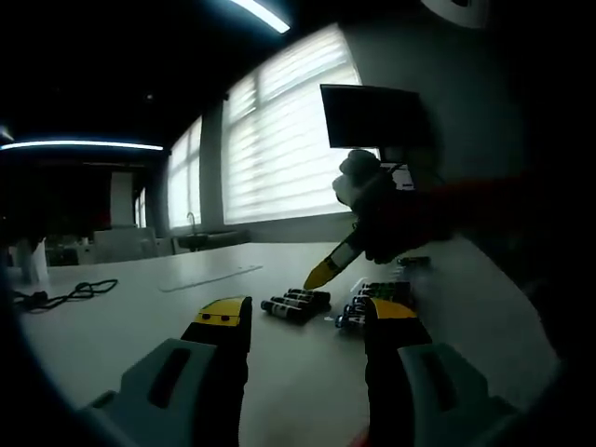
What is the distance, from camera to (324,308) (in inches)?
9.44

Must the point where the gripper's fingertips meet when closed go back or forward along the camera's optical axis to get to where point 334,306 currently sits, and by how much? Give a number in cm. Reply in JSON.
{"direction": "forward", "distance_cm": 11.8}

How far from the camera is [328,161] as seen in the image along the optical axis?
1368 mm

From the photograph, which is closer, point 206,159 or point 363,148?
point 363,148

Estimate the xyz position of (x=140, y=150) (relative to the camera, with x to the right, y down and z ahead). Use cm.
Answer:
(-358.6, -167.8, 301.9)

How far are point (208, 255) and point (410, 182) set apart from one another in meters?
1.11

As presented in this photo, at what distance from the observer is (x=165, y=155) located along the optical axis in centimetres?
339.6

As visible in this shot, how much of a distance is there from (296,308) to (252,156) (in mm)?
1844

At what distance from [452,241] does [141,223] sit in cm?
588.6

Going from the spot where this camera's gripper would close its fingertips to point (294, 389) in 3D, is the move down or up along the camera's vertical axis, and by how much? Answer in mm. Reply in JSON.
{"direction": "down", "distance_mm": 66}

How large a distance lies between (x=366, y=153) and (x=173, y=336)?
328 mm

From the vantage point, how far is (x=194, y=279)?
1.371 feet

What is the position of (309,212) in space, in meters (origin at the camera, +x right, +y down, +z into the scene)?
(0.068, -0.097, 1.485)

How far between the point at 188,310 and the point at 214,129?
2631mm

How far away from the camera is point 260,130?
174.8 centimetres

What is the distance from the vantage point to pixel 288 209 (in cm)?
160.1

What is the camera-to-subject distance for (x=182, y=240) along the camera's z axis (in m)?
1.68

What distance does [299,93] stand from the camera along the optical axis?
1.46 meters

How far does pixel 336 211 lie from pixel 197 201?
2091 millimetres

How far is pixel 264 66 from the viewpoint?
1.69m

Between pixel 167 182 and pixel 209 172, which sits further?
pixel 167 182

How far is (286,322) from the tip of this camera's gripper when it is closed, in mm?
109

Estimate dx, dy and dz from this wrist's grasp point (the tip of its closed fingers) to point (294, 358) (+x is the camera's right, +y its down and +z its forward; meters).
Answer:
(-0.003, 0.065, 0.017)

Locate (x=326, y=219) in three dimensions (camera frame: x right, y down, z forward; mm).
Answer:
(184, -45, 1400)

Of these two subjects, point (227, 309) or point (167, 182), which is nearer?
point (227, 309)

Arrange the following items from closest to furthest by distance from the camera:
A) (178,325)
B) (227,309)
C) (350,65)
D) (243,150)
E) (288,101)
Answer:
(227,309) → (178,325) → (350,65) → (288,101) → (243,150)

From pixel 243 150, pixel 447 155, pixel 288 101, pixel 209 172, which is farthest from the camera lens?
pixel 209 172
